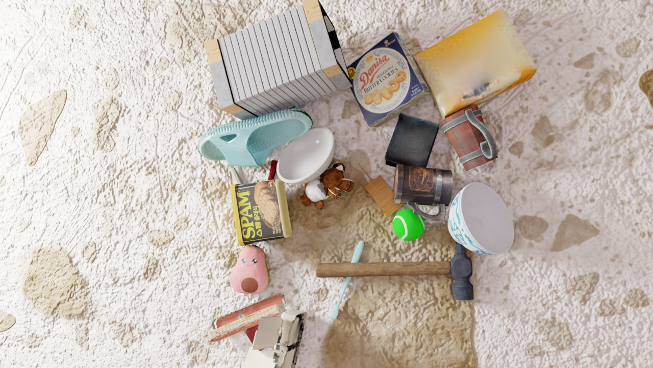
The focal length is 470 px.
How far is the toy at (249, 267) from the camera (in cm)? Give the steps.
Opposite edges: (249, 245), (249, 293)
Actual span ~ 10.8 cm
Span in pixels = 293 - 245 = 48 px
Distance = focal length * actual span / span in pixels = 470 * 10.8 / 48 = 105.8 cm
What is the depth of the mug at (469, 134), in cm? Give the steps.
Opposite edges: (457, 112), (481, 164)
Actual span ~ 11.3 cm
Span in pixels = sqrt((481 - 457)**2 + (164 - 112)**2) = 57 px
Distance = focal length * actual span / span in pixels = 470 * 11.3 / 57 = 93.2 cm
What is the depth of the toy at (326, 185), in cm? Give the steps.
Opposite edges: (300, 201), (344, 175)
Actual span ~ 10.9 cm
Span in pixels = sqrt((344 - 300)**2 + (201 - 175)**2) = 51 px
Distance = focal length * actual span / span in pixels = 470 * 10.9 / 51 = 100.5 cm
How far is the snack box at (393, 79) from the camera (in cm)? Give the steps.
Opposite edges: (355, 99), (415, 61)
Actual span ~ 14.9 cm
Span in pixels = sqrt((415 - 355)**2 + (99 - 61)**2) = 71 px
Distance = focal length * actual span / span in pixels = 470 * 14.9 / 71 = 98.6 cm
